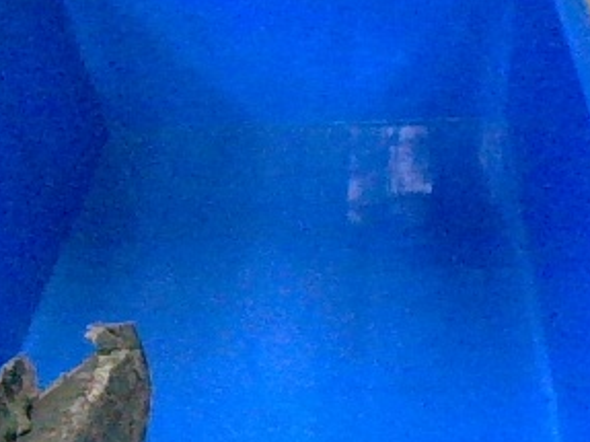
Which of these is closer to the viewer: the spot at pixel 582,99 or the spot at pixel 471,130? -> The spot at pixel 582,99.
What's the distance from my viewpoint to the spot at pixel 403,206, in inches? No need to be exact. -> 23 in.
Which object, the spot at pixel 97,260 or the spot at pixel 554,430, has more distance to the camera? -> The spot at pixel 97,260.
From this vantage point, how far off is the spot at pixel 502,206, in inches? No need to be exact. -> 23 in.
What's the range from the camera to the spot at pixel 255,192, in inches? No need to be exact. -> 24 in.
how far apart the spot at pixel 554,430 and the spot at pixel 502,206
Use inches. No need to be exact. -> 7 in.
